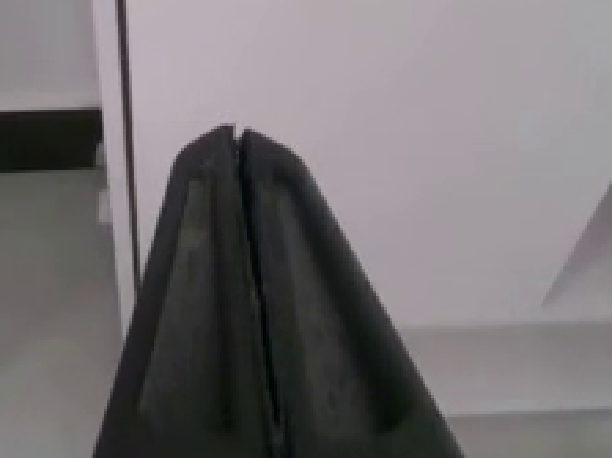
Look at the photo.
Report the depth value at pixel (78, 91).
1: 71.2 centimeters
2: 43.0 centimeters
3: 195.0 centimeters
4: 117.8 centimeters
=> 1
how much deeper in the frame is pixel (48, 6) than pixel (220, 53)
1: 68.3 centimeters
2: 27.6 centimeters
3: 43.4 centimeters
=> 2
Pixel (456, 366) — depth?
1: 145.1 centimeters
2: 67.3 centimeters
=> 2
Depth reading at pixel (42, 437)?
1: 62.0 centimeters
2: 33.4 centimeters
=> 1
Checking: how far is pixel (83, 119) from my camera right now?
1: 38.7 centimeters
2: 73.7 centimeters
3: 140.2 centimeters
4: 20.4 centimeters
=> 2
Estimate the camera's range to pixel (284, 61).
1: 37.4 centimeters
2: 5.5 centimeters
3: 10.5 centimeters
4: 19.8 centimeters
=> 1
How far is it from pixel (42, 437) over to pixel (456, 366)?
1: 16.0 centimeters
2: 30.1 centimeters
=> 2
